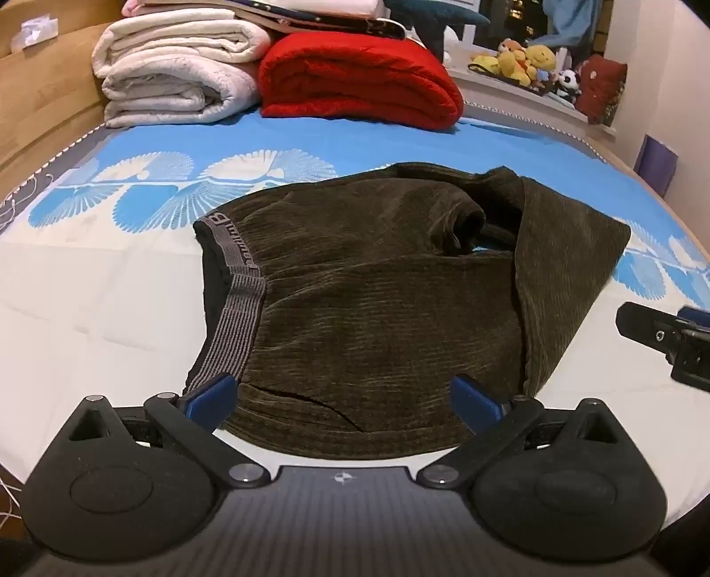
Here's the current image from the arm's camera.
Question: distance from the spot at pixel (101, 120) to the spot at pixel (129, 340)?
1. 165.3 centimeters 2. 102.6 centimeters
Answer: 2. 102.6 centimeters

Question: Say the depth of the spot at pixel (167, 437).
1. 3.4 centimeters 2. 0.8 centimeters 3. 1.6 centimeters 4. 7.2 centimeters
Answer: 4. 7.2 centimeters

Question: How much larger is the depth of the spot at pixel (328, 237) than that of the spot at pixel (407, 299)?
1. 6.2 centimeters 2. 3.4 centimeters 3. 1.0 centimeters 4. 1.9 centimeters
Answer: 1. 6.2 centimeters

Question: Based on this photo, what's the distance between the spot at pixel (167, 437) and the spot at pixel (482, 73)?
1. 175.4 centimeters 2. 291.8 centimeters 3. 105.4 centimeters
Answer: 1. 175.4 centimeters

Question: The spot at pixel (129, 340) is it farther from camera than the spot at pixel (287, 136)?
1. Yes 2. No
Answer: 2. No

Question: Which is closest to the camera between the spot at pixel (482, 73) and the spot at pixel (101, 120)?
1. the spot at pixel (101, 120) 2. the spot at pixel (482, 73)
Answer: 1. the spot at pixel (101, 120)

